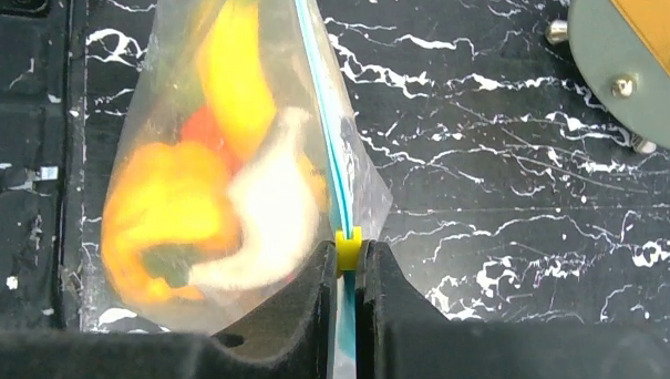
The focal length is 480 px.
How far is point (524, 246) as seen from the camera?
0.43m

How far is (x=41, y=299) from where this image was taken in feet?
1.08

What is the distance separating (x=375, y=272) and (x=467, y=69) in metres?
0.39

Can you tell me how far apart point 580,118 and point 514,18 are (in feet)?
0.41

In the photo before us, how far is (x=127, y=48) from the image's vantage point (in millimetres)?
375

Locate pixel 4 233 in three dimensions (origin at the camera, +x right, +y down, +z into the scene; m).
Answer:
(-0.215, 0.029, 0.332)

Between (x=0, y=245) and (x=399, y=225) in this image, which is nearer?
(x=0, y=245)

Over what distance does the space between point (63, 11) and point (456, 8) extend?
0.34 m

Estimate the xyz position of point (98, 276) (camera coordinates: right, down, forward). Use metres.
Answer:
(-0.160, 0.059, 0.340)

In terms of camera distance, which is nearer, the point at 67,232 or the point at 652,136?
the point at 67,232

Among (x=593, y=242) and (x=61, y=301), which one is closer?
(x=61, y=301)

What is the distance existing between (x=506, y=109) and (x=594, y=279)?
0.19m

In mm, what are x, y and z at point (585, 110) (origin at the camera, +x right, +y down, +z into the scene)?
(266, -84, 487)

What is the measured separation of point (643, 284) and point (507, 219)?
174 mm

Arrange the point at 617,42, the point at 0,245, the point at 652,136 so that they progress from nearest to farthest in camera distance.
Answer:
the point at 0,245
the point at 617,42
the point at 652,136

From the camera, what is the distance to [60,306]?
332mm

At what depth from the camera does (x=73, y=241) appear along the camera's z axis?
342 millimetres

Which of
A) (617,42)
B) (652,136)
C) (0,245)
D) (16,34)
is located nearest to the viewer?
(0,245)

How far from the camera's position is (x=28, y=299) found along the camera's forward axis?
12.93 inches

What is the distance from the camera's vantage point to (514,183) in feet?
1.46

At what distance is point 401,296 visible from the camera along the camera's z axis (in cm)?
9.4

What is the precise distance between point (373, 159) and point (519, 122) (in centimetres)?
16.2

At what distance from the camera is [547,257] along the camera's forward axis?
0.44 m
